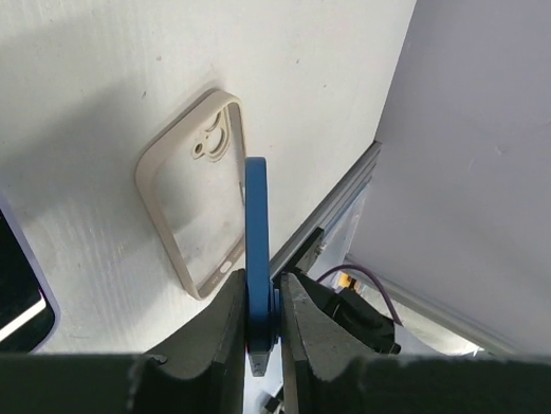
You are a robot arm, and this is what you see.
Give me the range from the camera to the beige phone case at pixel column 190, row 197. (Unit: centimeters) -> ~25.1 centimeters.
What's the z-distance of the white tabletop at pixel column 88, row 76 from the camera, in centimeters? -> ~15.2 centimeters.
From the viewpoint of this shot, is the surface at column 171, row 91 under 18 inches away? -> Yep.
